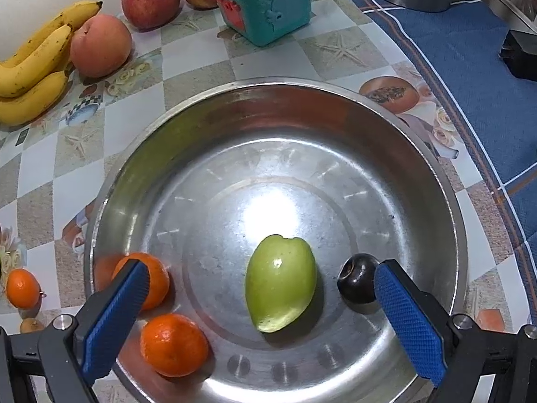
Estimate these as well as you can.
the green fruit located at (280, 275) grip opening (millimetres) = 36
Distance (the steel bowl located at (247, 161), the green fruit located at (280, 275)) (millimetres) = 92
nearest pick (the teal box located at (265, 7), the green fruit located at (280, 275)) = green fruit
